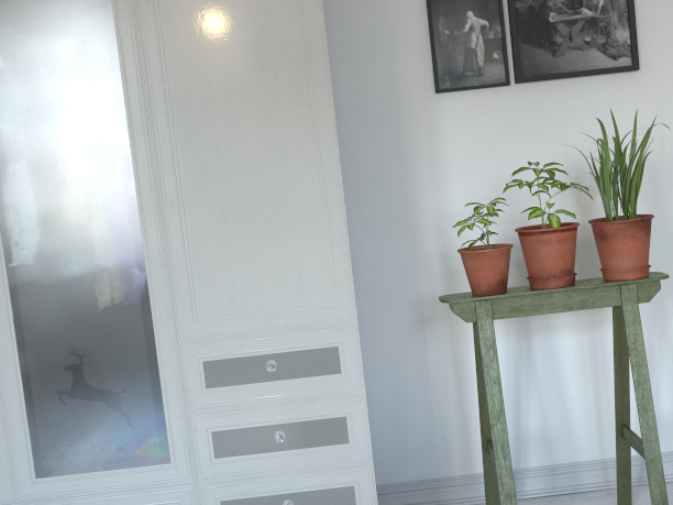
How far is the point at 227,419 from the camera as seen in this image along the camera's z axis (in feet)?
8.52

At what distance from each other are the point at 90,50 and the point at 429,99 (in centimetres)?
264

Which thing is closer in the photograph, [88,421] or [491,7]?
[491,7]

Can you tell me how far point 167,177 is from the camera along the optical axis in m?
2.55

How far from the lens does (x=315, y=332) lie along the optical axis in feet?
8.45

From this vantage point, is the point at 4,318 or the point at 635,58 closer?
the point at 4,318

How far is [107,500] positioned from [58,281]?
256 cm

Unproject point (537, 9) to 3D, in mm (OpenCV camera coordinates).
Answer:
(667, -807, 3219)

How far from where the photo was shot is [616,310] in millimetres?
2908

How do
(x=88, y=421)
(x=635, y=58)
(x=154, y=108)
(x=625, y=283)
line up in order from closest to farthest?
(x=154, y=108)
(x=625, y=283)
(x=635, y=58)
(x=88, y=421)

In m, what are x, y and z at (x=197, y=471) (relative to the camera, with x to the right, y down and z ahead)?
(-0.37, 0.58, 2.61)

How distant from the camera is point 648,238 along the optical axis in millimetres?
2786

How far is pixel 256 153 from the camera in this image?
254cm

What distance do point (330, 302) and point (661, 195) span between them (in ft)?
4.48

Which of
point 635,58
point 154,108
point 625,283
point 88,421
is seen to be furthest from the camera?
point 88,421

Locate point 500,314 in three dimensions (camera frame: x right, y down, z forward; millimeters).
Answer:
(477, 179, 2813)

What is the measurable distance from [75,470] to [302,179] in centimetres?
306

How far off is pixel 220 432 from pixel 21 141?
9.86ft

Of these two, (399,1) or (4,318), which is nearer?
(4,318)

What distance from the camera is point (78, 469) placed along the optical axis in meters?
5.02

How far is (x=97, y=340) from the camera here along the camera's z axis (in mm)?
5078

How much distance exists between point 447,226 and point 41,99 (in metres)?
2.82

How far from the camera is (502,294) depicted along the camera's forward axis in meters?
2.79
